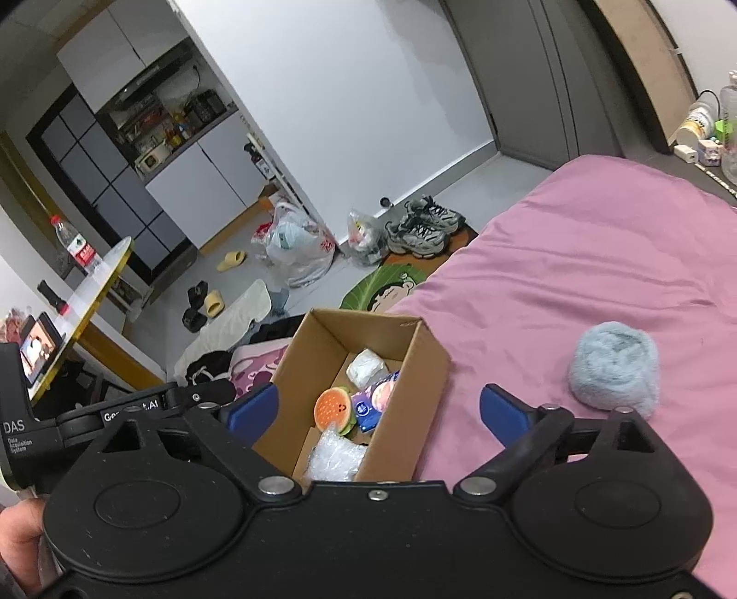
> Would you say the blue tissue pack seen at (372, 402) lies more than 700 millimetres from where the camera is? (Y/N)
N
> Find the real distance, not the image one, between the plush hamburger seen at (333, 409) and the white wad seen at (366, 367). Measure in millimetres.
Roughly 62 millimetres in a straight line.
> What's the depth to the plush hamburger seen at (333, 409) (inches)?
Approximately 15 inches.
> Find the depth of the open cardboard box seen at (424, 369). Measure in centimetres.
Looks like 32 centimetres.
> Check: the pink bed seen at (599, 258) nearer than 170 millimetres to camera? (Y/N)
N
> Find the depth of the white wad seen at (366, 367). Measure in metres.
Looks like 0.39 metres.
